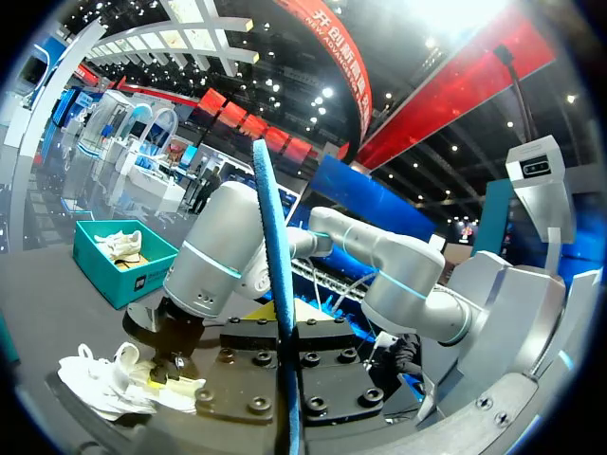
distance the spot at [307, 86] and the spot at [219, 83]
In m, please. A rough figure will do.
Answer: 3.4m
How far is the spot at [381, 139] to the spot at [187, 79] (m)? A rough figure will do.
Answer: 7.2m
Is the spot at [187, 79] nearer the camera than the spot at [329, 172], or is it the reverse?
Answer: the spot at [329, 172]
